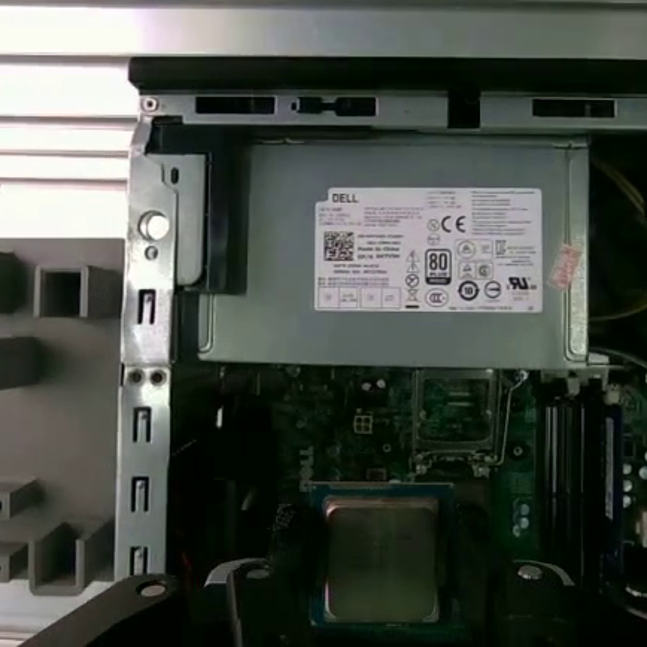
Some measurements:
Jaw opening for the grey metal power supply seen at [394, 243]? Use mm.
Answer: 78 millimeters
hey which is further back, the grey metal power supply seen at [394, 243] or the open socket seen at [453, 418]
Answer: The open socket
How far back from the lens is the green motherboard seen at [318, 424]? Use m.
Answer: 0.343 meters
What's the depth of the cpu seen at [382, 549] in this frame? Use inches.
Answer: 5.9 inches
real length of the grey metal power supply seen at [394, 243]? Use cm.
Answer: 11.6 centimeters
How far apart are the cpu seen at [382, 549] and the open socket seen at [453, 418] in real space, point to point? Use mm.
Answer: 198 millimeters
